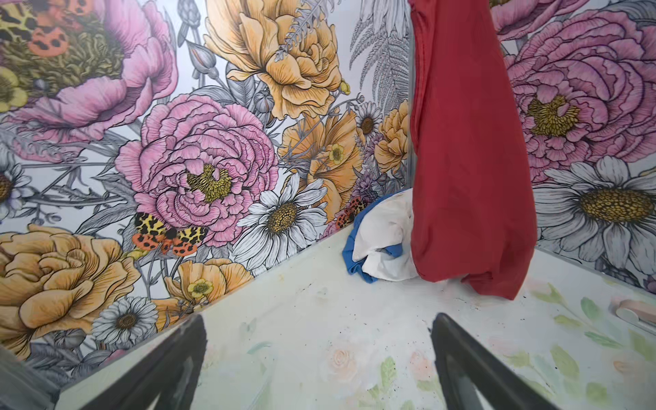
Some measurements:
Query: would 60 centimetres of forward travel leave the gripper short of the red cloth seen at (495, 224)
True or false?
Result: false
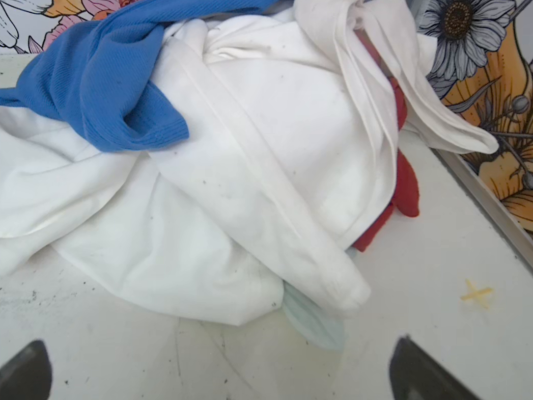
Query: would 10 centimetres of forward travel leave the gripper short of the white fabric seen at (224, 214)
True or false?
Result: false
